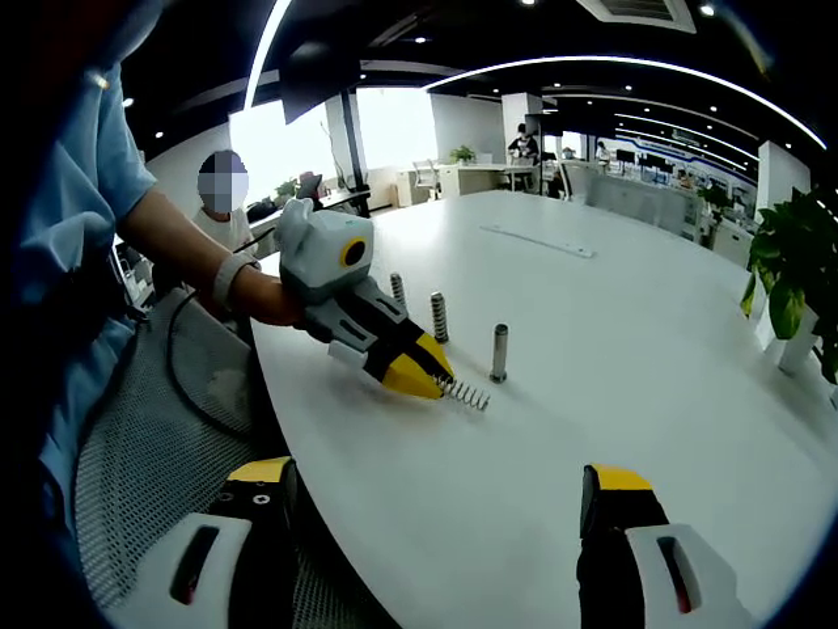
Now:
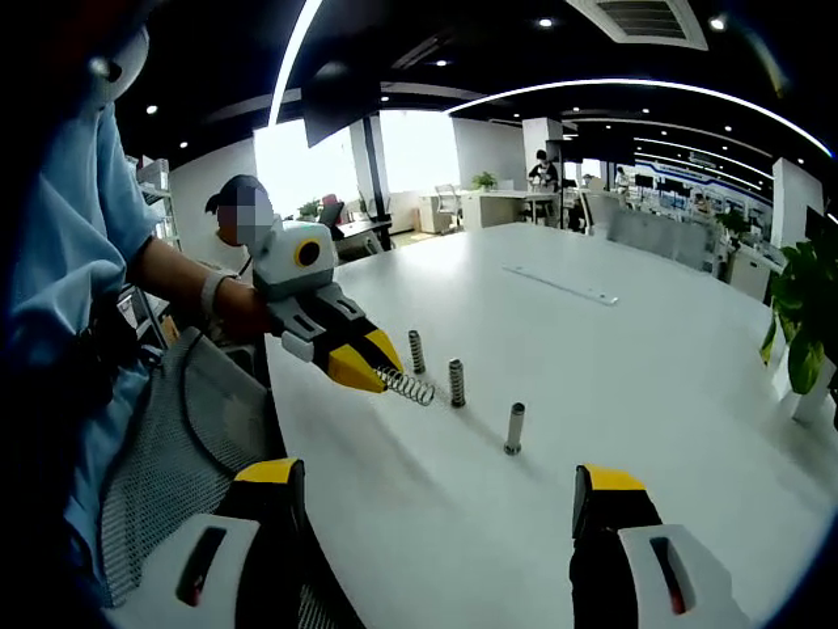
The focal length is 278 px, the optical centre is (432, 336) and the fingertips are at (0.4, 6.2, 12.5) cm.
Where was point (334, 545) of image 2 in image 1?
[332, 505]
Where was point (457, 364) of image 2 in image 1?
[439, 297]
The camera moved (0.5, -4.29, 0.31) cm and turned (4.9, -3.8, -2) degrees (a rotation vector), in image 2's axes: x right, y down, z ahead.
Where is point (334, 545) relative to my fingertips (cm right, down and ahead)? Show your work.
Match in image 1: (332, 505)
Lens distortion: too large to triangulate
Depth ≈ 17.3 cm
Right of the camera ≈ -8.2 cm
Down from the camera ≈ 17.5 cm
Offset = (right, down, depth) − fingertips = (-8.2, 17.5, 17.3) − (0.4, 6.2, 12.5) = (-8.6, 11.3, 4.8) cm
Between the fingers? no
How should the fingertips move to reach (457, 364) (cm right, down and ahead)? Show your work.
Match in image 1: (439, 297)
Lens distortion: small
Corrected for the turn = (439, 297) rotated by (-4.9, 3.8, 2) degrees = (458, 321)
Shift in y = 321 − 364 = -43 px
Pixels from centre = 321 − 336 = -15 px
Depth = (focal length × move down − pixels from centre × move ahead) ÷ shift = (278 × (-4.29) − (-15) × 0.31) ÷ (-43) = (-1192.62 − (-4.65)) ÷ (-43) = -1187.97 ÷ (-43) = 27.6 cm
Right of the camera = (x − centre x) × depth ÷ focal length = (457 − 432) × 27.6 ÷ 278 = 2.5 cm
Down from the camera = (y − centre y) × depth ÷ focal length = (364 − 336) × 27.6 ÷ 278 = 2.8 cm
Offset = (right, down, depth) − fingertips = (2.5, 2.8, 27.6) − (0.4, 6.2, 12.5) = (2.1, -3.4, 15.1) cm
Between the fingers? no
